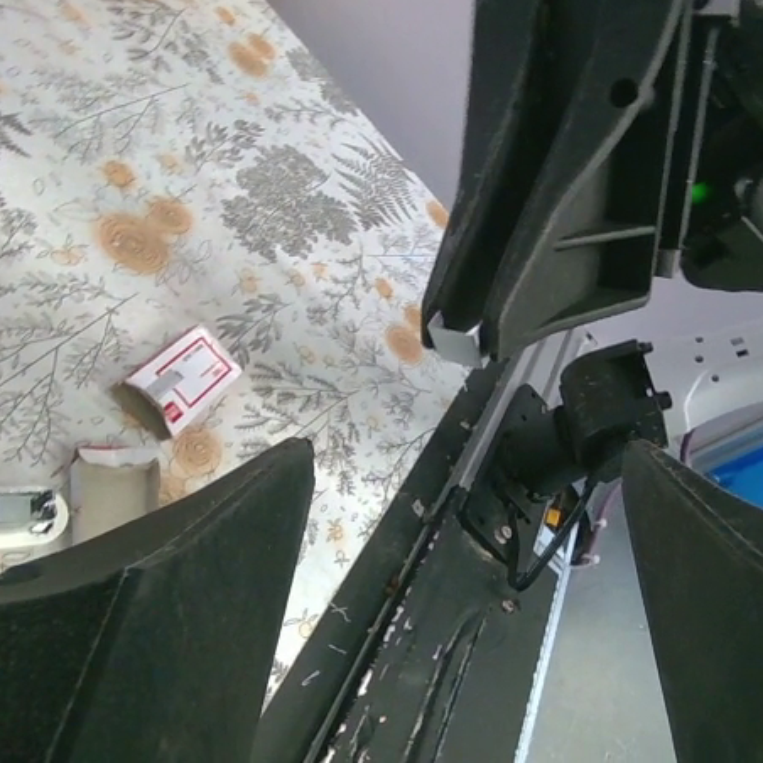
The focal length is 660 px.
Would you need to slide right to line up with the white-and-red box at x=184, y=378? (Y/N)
N
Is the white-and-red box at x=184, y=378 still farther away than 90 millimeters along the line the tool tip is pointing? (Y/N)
Y
